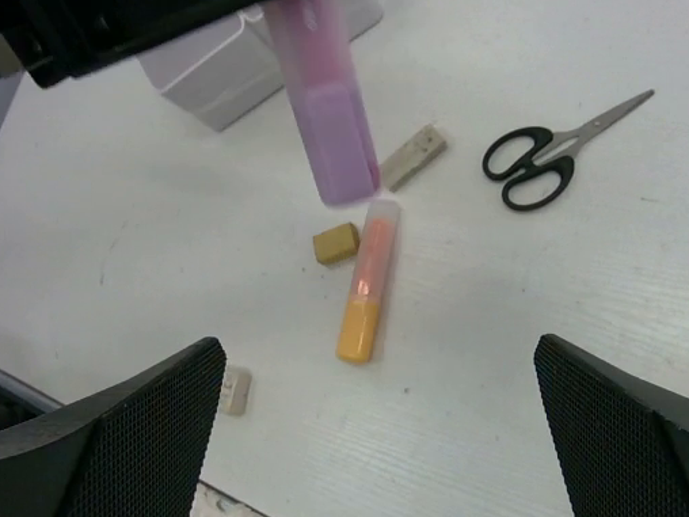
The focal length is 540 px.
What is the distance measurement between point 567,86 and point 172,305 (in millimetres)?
355

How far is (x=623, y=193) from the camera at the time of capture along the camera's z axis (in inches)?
12.70

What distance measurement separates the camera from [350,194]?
0.190 m

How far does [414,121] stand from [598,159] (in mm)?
138

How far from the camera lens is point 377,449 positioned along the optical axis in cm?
34.8

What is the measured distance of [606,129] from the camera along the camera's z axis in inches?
13.32

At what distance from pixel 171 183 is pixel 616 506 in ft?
1.566

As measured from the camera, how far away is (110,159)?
55.7cm

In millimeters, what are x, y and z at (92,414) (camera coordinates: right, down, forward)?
(-43, 27, 93)

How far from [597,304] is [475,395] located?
9.3cm

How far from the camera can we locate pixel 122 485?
0.095 metres

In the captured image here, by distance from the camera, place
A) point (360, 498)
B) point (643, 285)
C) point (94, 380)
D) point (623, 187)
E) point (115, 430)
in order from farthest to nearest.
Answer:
1. point (94, 380)
2. point (360, 498)
3. point (623, 187)
4. point (643, 285)
5. point (115, 430)

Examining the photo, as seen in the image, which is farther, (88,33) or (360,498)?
(360,498)

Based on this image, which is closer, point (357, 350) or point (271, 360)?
point (357, 350)

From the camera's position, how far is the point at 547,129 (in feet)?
1.153

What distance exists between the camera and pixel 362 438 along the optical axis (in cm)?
35.5

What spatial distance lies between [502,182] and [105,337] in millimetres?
369

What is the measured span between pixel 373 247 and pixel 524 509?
192 mm

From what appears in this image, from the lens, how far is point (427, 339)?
35.4cm

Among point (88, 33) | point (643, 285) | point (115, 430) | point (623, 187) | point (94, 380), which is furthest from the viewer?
point (94, 380)

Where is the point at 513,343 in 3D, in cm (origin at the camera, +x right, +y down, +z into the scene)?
(10.6, 5.4, 32.8)

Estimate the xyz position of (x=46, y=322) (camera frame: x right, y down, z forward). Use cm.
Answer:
(-28.7, 6.2, 53.2)

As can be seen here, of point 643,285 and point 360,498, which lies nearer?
point 643,285
